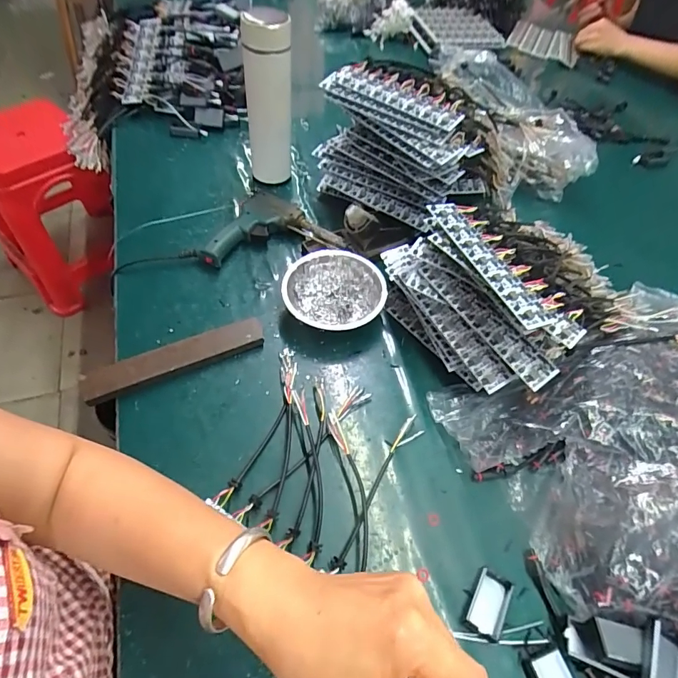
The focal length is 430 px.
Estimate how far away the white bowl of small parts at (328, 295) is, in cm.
56.4
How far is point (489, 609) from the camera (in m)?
0.382
